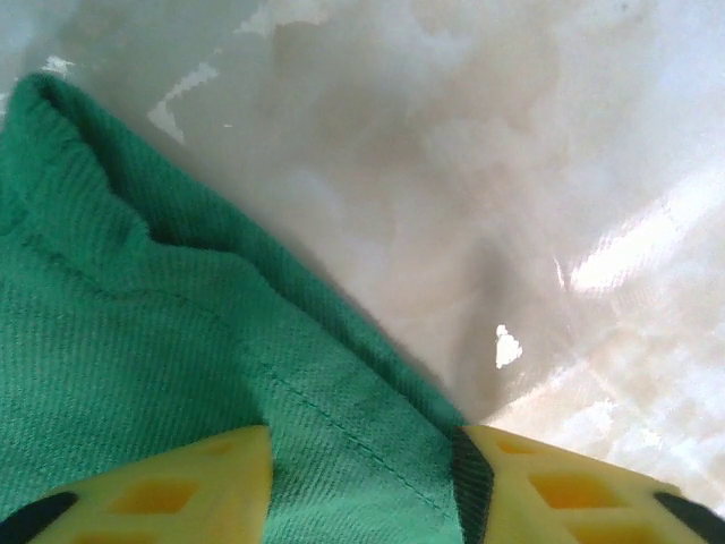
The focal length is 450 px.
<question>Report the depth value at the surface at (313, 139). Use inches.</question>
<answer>Somewhere near 2.9 inches.</answer>
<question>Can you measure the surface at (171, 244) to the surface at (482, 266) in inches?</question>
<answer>2.2 inches</answer>
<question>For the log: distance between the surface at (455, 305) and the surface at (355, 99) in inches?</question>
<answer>~1.7 inches</answer>
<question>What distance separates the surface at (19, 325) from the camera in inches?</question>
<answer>Maybe 2.8 inches.</answer>
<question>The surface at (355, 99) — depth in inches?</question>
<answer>I'd say 2.8 inches.</answer>
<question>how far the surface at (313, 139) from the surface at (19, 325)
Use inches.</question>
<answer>Estimated: 2.2 inches.</answer>
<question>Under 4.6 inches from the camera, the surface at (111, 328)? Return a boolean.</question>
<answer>true</answer>
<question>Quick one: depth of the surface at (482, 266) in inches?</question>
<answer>It's about 3.4 inches away.</answer>
